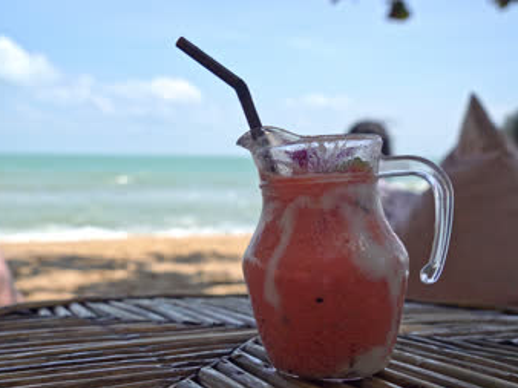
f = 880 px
**I'd like the distance from the camera to the glass pitcher.**
Approx. 57.0cm.

**Would the black drinking straw be more than 30cm from the camera in this shot? Return a boolean.**
True

**Which of the two, the spot at (486, 152) or the spot at (319, 316), is further from the camera?**
The spot at (486, 152).

